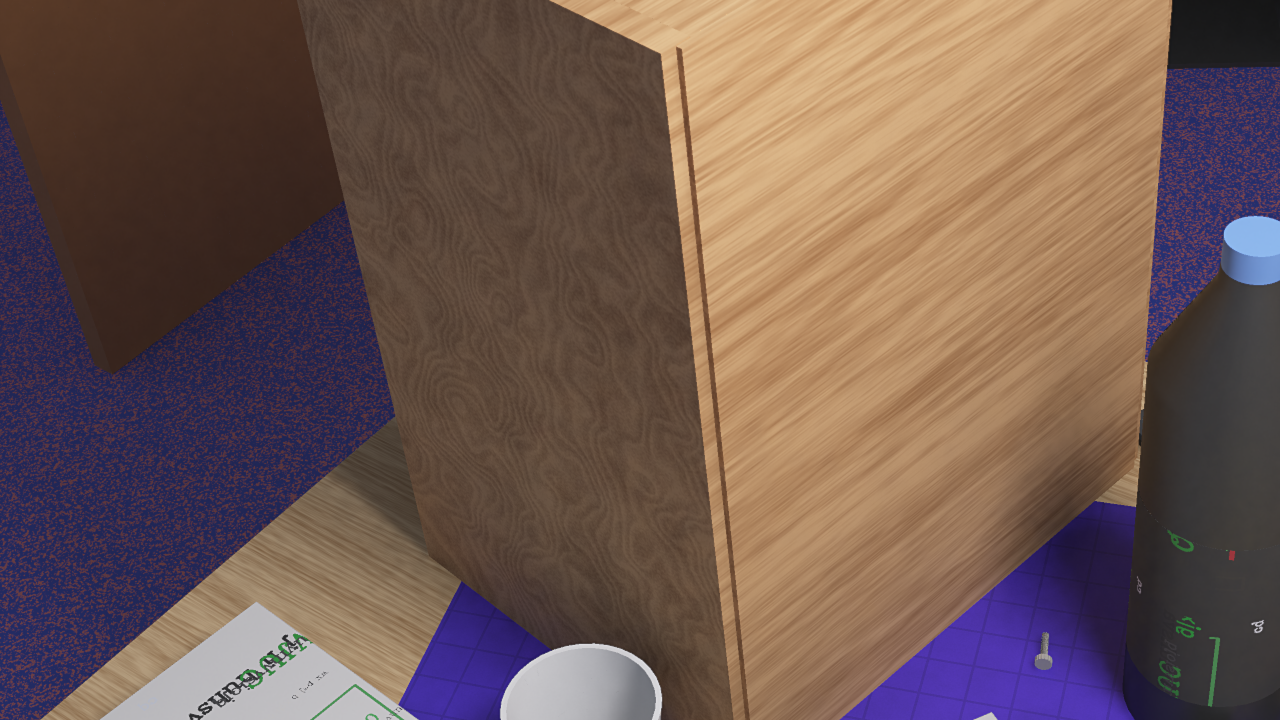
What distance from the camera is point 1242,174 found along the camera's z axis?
103.18 inches

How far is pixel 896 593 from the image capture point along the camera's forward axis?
1119 mm

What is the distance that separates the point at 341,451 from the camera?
2391 millimetres

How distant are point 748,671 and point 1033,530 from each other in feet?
0.793

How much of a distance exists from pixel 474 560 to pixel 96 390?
4.681ft

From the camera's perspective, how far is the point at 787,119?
87.3cm

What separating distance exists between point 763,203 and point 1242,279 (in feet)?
0.729

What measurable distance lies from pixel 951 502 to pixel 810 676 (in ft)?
0.401

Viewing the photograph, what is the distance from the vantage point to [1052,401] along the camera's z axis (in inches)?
45.28

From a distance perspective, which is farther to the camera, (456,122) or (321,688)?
(321,688)

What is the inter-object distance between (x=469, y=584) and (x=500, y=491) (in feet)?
0.408

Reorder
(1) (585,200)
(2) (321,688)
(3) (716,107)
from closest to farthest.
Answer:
(3) (716,107)
(1) (585,200)
(2) (321,688)

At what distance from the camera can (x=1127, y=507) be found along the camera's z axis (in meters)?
1.237

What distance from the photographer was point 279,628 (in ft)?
3.788

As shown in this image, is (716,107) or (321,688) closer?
(716,107)

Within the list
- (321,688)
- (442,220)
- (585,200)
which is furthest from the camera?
(321,688)

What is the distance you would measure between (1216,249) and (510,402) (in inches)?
64.71

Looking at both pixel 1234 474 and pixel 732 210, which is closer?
pixel 732 210

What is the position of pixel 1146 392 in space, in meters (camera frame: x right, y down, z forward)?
(0.242, 0.016, 0.989)

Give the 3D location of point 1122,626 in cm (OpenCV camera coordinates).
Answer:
(27.2, 15.0, 116.6)

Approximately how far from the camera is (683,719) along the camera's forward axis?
1109mm

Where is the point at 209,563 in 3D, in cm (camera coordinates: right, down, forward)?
(-47.3, 22.4, 227.2)

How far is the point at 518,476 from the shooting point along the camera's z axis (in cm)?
110.6
